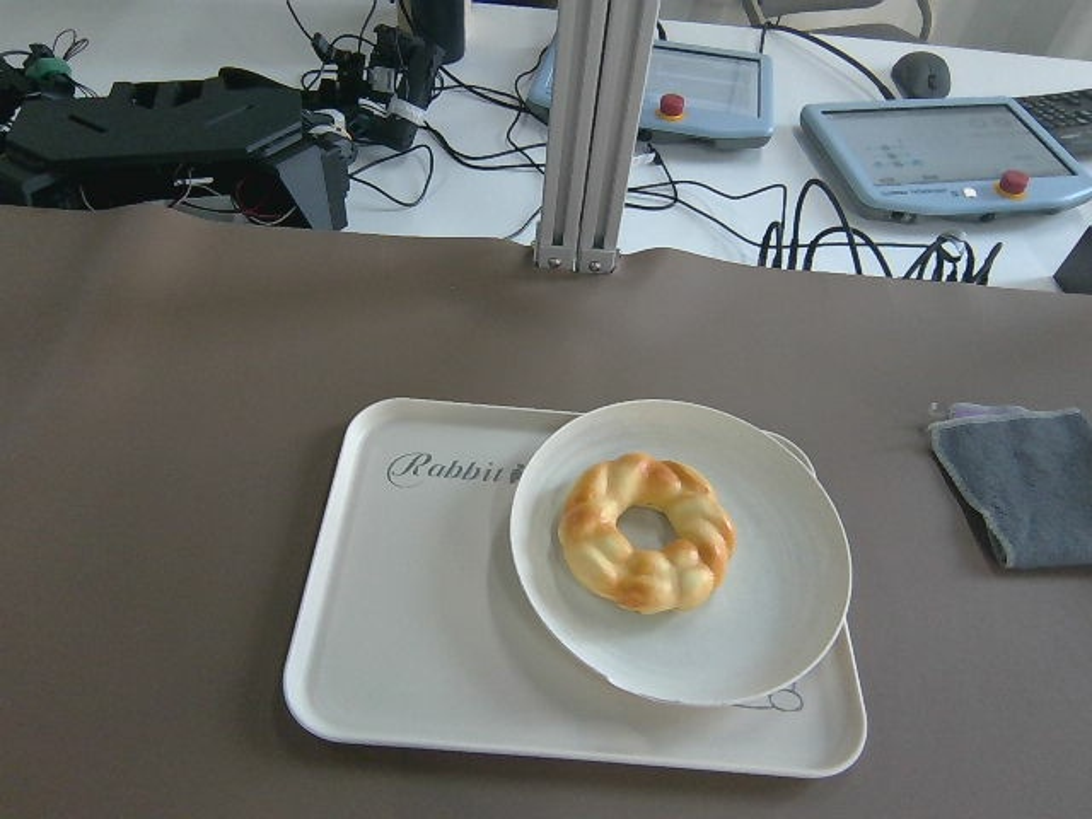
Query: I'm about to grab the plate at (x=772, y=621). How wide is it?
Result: 7.8 inches wide.
